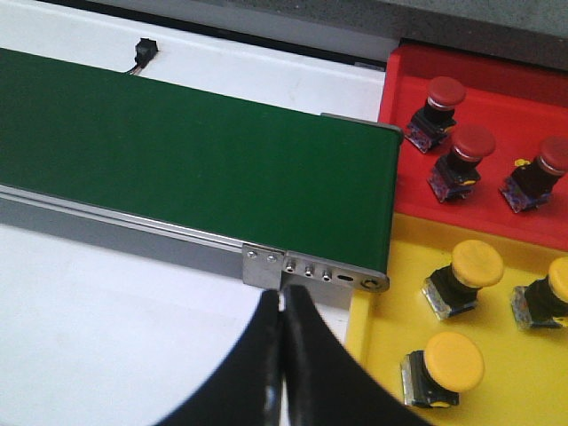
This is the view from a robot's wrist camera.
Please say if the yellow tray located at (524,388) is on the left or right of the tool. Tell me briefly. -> My answer: right.
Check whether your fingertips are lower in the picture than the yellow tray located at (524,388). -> No.
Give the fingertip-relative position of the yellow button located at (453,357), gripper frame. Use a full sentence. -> It's 10.6 centimetres to the right, 12.1 centimetres down and 13.2 centimetres forward.
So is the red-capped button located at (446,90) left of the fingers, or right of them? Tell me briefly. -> I'd say right.
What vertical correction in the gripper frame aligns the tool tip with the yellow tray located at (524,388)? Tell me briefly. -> You'd move 18.6 centimetres down.
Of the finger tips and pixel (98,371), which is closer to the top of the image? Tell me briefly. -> The finger tips are closer to the top edge than pixel (98,371).
